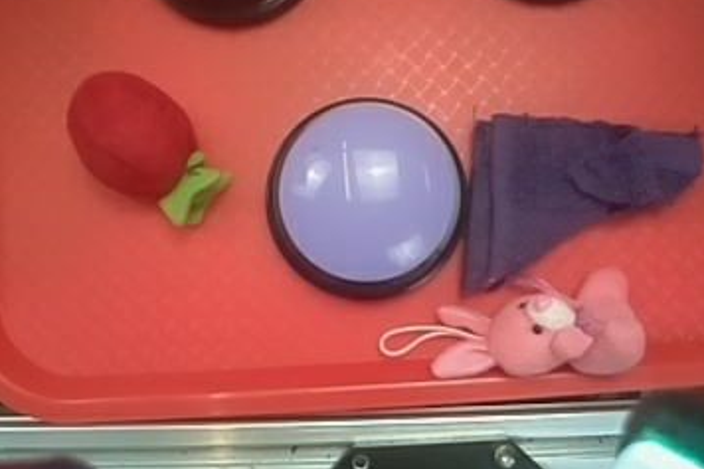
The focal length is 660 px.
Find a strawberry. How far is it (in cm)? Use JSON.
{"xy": [129, 137], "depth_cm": 25.6}
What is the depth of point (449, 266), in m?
0.290
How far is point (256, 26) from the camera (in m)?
0.296
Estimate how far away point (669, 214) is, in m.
0.295
